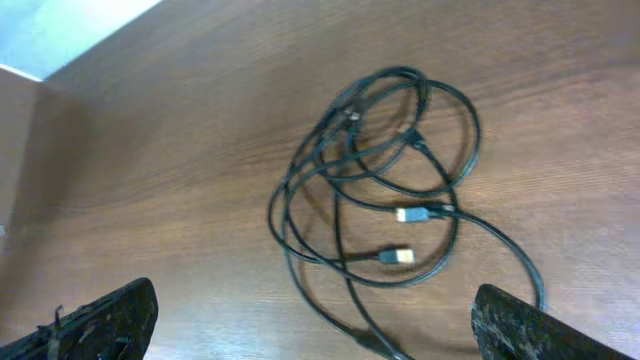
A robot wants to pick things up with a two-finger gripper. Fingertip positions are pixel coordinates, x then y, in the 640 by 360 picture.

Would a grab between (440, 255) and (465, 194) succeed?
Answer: No

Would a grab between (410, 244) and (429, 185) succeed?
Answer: Yes

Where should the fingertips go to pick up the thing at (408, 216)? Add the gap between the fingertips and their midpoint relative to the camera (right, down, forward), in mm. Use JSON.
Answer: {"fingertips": [[423, 199], [425, 229]], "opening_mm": 28, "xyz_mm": [103, 34, 311]}

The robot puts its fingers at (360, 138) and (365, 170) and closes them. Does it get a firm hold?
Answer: Yes

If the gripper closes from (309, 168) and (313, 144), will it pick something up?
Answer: No

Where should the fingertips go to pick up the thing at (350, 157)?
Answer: [[358, 171], [360, 142]]

